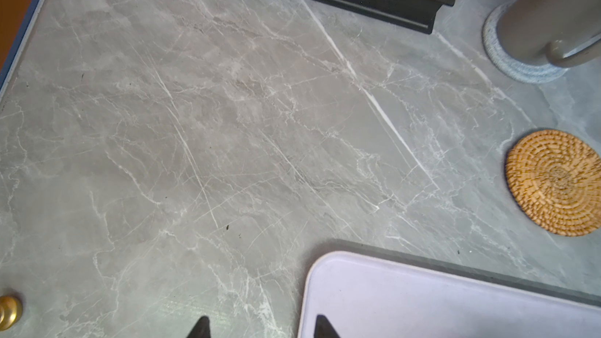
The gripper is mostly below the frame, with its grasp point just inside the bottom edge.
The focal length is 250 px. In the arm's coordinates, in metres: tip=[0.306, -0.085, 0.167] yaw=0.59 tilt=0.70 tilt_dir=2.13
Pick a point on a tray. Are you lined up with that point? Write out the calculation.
Tray: at (438, 333)
Spot straight below the gripper: (259, 282)
Offset right in the image ≈ 0.170 m
Offset up in the image ≈ -0.043 m
Image right, in the arm's axes = (cos(yaw), sin(yaw)) = (cos(0.59), sin(0.59)) = (0.831, 0.556)
Image up, in the arm's axes = (-sin(yaw), cos(yaw)) = (-0.556, 0.831)
Move = offset right · image right + offset up · image up = 0.170 · (0.831, 0.556) + (-0.043) · (-0.556, 0.831) = (0.165, 0.059) m
Target = tip + move = (0.306, -0.085) + (0.165, 0.059) = (0.471, -0.026) m
Distance to move = √(0.165² + 0.059²) = 0.175 m
Lined up (within 0.02 m)? 0.175 ≥ 0.02, so no
